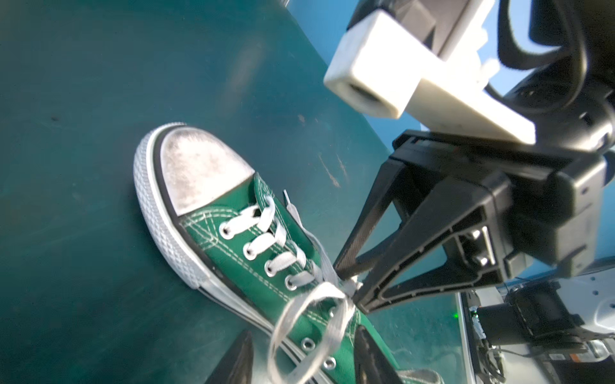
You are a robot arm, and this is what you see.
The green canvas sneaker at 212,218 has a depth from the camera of 0.120 m.
